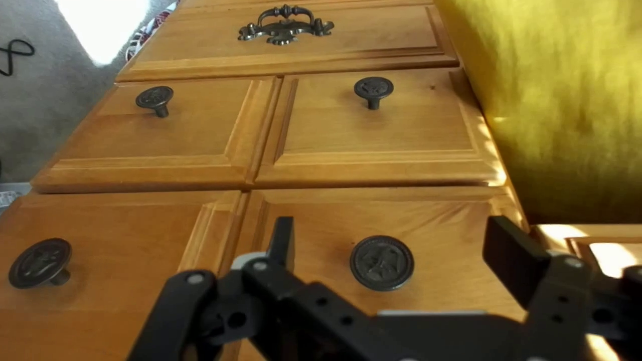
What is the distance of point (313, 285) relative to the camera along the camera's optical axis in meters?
0.098

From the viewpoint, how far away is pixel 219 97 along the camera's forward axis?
0.341 meters

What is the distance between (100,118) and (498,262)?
0.341 m

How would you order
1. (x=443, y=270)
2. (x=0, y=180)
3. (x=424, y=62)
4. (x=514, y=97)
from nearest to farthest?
(x=443, y=270), (x=514, y=97), (x=424, y=62), (x=0, y=180)

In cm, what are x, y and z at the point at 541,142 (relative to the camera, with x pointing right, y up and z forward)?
(17.4, 3.3, 29.3)

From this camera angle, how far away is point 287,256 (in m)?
0.130

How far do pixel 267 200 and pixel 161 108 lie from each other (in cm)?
14.4

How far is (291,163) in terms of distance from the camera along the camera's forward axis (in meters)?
0.268

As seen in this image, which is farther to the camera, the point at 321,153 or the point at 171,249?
the point at 321,153

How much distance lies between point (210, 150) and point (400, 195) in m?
0.150

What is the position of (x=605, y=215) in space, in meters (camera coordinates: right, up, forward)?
(0.249, -0.029, 0.325)

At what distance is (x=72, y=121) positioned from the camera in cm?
95.5

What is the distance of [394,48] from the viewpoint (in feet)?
1.221

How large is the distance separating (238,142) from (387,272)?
6.51 inches

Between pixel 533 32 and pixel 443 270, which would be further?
pixel 533 32

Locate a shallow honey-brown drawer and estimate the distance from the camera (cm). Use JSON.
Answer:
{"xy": [451, 280], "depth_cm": 19.4}

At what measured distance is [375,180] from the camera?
0.251 metres

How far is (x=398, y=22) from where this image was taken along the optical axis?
411 millimetres
